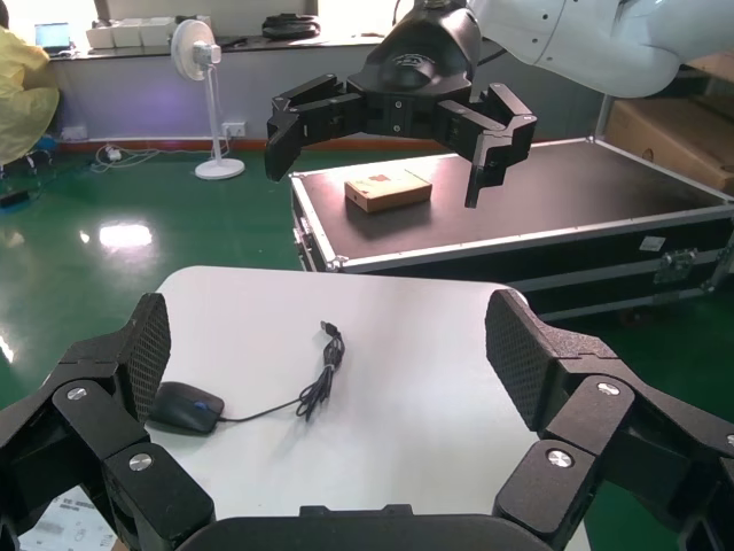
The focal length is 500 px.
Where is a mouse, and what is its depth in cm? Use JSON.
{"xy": [187, 406], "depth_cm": 58.5}
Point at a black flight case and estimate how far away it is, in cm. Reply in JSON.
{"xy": [541, 207], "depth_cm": 158.2}
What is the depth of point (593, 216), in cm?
151.6
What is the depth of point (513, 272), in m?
1.466
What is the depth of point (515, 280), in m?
1.490
